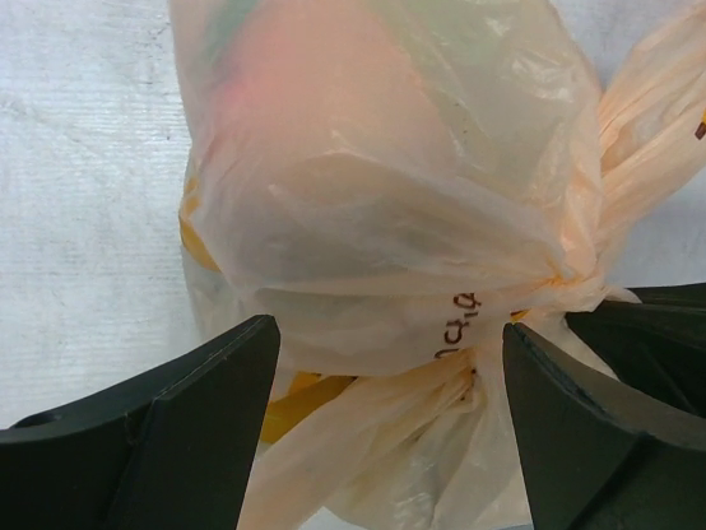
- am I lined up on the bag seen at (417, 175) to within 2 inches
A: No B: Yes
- B
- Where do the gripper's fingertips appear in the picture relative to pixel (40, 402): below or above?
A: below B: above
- B
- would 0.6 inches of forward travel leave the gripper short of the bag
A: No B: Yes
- B
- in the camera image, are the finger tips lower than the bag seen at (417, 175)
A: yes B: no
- A
